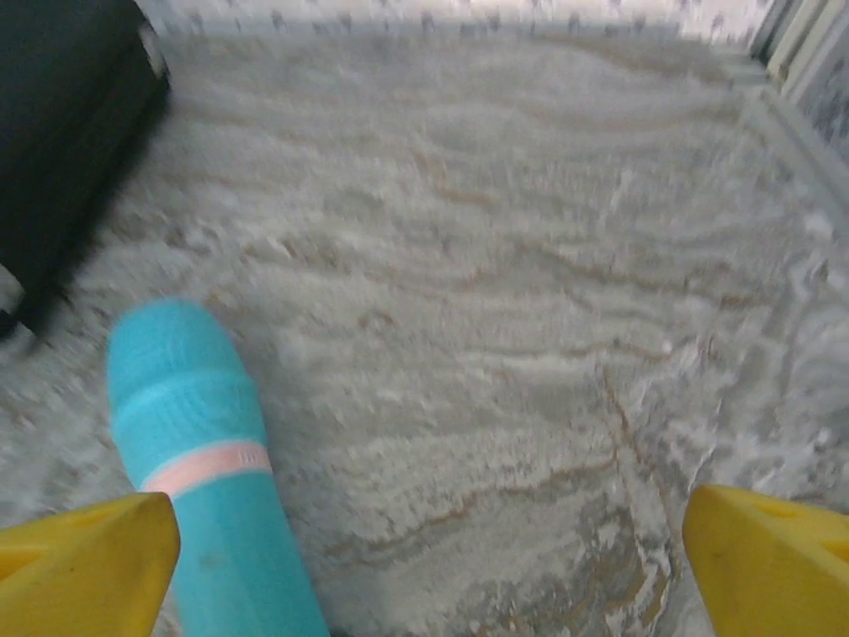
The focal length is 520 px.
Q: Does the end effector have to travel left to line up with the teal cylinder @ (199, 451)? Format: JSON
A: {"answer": true}
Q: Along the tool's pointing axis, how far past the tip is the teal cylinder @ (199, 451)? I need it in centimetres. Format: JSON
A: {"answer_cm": 5.2}
